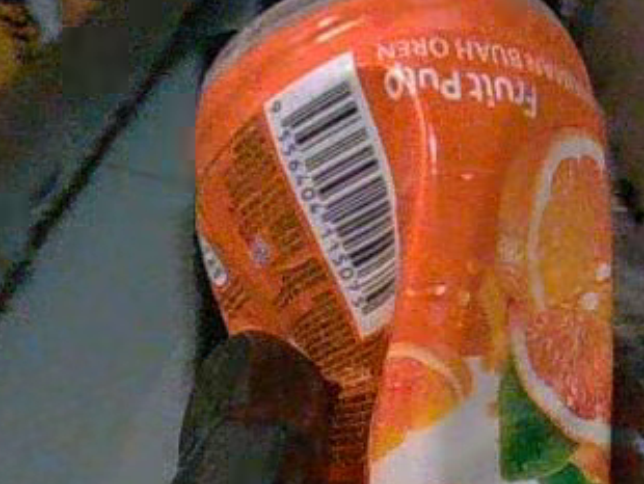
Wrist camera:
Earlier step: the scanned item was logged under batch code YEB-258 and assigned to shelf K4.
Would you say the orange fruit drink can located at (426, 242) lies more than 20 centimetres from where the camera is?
Nope.
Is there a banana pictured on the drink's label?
No
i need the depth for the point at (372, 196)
8.6 centimetres.
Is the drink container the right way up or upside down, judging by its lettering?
Upside down
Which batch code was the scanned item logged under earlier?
The scanned item was logged under batch code YEB-258.
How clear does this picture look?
Grainy and somewhat blurry
